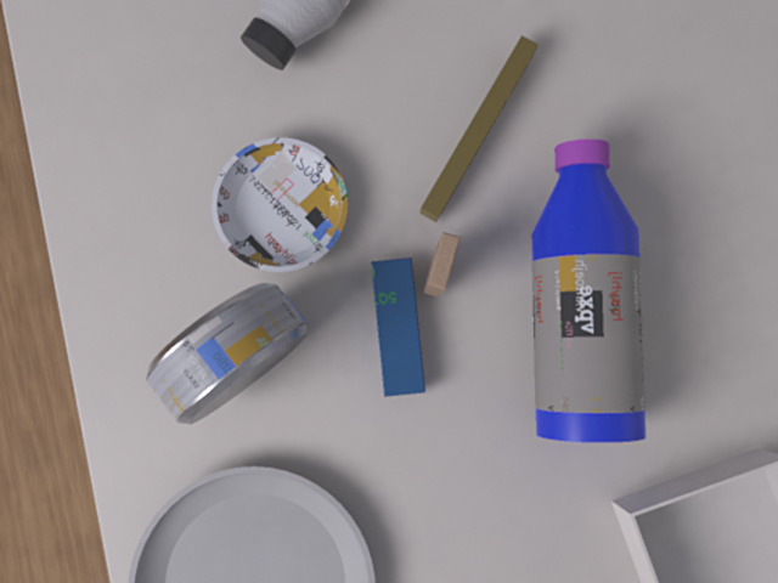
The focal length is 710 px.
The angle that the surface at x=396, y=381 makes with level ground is 0 degrees.
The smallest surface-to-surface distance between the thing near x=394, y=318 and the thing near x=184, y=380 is 41 millimeters.
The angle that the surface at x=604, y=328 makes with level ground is 3 degrees.
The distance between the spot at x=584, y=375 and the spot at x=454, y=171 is 137 millimeters.
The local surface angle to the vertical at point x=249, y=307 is 50 degrees.
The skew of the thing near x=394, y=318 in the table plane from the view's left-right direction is 84 degrees.
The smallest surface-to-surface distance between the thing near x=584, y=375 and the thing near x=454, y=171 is 39 millimeters.
